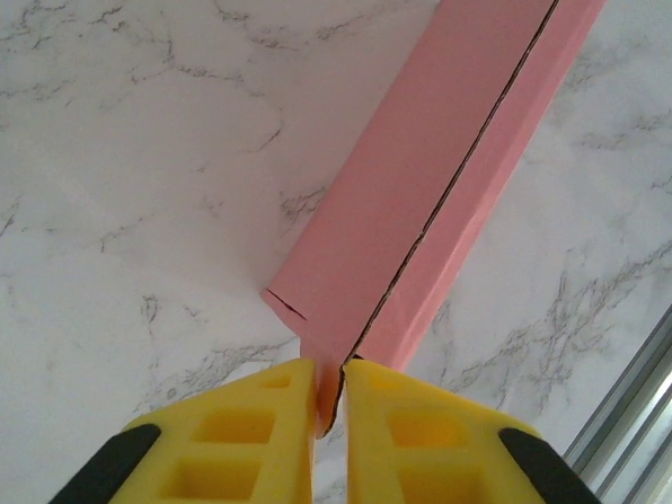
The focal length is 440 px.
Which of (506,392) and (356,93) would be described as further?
(506,392)

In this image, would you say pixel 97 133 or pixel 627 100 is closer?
pixel 97 133

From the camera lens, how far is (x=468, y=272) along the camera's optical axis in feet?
0.914

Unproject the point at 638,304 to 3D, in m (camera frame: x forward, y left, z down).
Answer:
(0.336, -0.229, 0.040)

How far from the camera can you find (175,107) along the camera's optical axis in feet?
0.695

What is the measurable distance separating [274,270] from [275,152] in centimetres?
6.2

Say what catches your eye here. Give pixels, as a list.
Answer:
- box (418, 202)

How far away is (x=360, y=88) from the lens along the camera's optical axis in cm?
24.5

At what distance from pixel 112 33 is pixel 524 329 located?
0.294 meters

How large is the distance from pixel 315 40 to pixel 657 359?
13.75 inches

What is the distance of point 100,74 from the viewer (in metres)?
0.200

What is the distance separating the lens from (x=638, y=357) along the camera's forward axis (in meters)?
0.340

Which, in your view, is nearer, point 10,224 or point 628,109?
point 10,224

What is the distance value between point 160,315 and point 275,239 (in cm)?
6.9

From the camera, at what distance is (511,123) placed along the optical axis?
0.416 ft

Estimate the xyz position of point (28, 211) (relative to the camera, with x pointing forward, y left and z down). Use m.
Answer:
(0.193, 0.138, -0.018)

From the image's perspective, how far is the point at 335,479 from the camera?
254mm

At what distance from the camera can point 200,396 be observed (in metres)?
0.073
